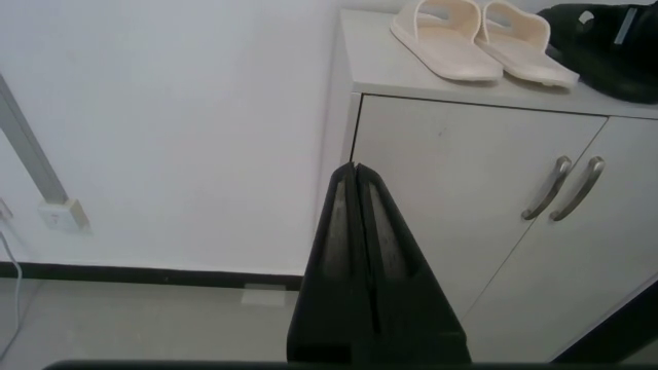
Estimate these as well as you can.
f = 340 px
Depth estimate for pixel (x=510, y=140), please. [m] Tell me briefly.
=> Looking through the camera, pixel (x=510, y=140) is about 0.240 m away.
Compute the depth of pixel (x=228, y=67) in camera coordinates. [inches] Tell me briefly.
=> The distance between the lens and pixel (x=228, y=67) is 15.7 in.
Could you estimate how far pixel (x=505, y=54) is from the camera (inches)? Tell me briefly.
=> Measured from the camera, pixel (x=505, y=54) is 9.4 in away.
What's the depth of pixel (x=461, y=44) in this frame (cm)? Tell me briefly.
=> In camera coordinates, pixel (x=461, y=44) has a depth of 25.0 cm.
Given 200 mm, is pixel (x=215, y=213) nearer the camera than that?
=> nope
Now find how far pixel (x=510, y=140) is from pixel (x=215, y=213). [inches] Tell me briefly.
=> The distance separating pixel (x=215, y=213) and pixel (x=510, y=140) is roughly 17.3 in.
